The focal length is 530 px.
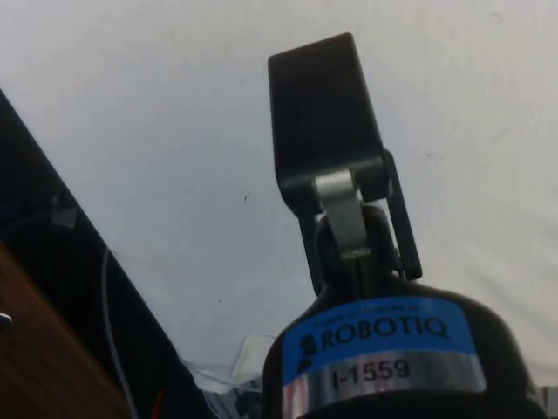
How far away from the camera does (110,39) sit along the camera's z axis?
1.828 ft

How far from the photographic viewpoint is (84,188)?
69.2cm

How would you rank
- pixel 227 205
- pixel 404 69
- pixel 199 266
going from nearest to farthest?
pixel 404 69, pixel 227 205, pixel 199 266

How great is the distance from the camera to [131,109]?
609mm

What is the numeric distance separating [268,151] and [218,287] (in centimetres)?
26.0

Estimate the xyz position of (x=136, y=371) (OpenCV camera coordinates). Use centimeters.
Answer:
(-32.8, 34.6, 121.4)

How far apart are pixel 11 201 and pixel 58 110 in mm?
1283

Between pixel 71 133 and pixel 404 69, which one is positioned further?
pixel 71 133

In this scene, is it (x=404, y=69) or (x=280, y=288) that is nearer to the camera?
(x=404, y=69)

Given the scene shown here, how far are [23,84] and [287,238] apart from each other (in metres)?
0.36

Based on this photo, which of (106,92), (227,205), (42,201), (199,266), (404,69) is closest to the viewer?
(404,69)

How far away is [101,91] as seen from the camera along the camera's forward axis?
59.7cm

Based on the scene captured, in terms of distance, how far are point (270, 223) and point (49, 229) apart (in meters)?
1.36

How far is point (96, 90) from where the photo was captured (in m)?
0.60

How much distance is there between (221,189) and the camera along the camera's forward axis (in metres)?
0.67

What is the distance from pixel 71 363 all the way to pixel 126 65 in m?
0.66

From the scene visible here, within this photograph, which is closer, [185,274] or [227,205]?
[227,205]

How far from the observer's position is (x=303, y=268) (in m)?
0.74

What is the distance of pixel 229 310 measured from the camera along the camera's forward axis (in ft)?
2.70

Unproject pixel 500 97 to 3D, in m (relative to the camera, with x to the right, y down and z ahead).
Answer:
(0.226, -0.125, 0.550)

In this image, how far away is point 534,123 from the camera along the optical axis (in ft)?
1.85

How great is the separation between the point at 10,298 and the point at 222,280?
393 mm

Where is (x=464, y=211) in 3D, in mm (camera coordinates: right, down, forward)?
(224, -9, 649)
